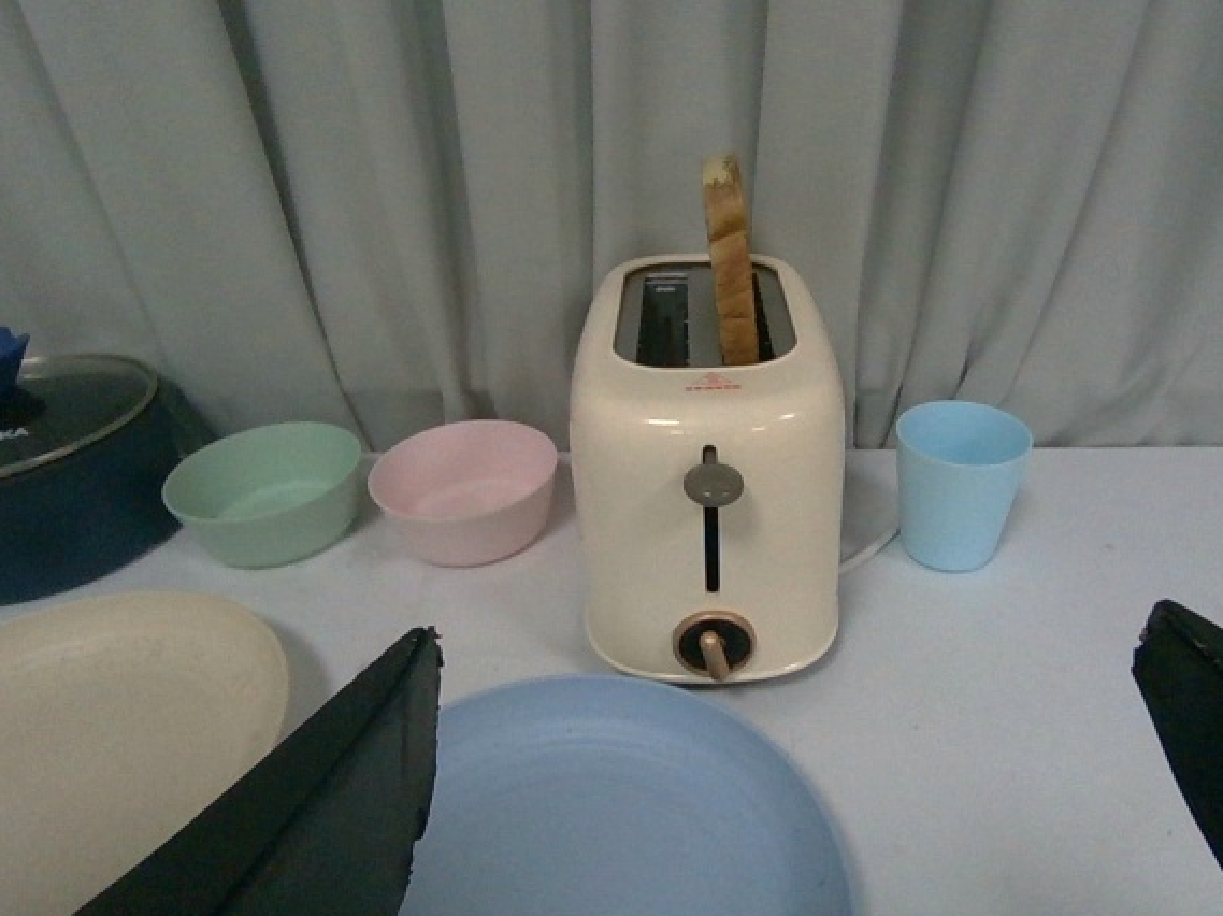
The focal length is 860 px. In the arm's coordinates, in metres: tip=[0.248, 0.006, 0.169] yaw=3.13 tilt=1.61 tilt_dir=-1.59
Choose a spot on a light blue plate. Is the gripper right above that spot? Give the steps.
Light blue plate: at (622, 820)
Going straight down, the gripper lands: below the image
Error right in the image ≈ -0.042 m
Error up in the image ≈ 0.174 m
Image right, in the arm's axes = (cos(yaw), sin(yaw)) = (cos(3.13), sin(3.13)) = (-1.000, 0.012)
Image up, in the arm's axes = (-sin(yaw), cos(yaw)) = (-0.012, -1.000)
Move = error right · image right + error up · image up = -0.042 · (-1.000, 0.012) + 0.174 · (-0.012, -1.000) = (0.040, -0.175) m
Target = tip + move = (0.248, 0.006) + (0.040, -0.175) = (0.288, -0.169) m
Length of the move = √(0.040² + (-0.175)²) = 0.180 m
Lined up (within 0.02 m)? 0.180 ≥ 0.02, so no
